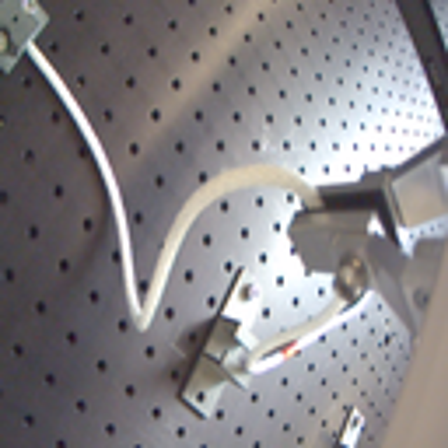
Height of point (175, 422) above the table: 0 mm.
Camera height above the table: 233 mm.
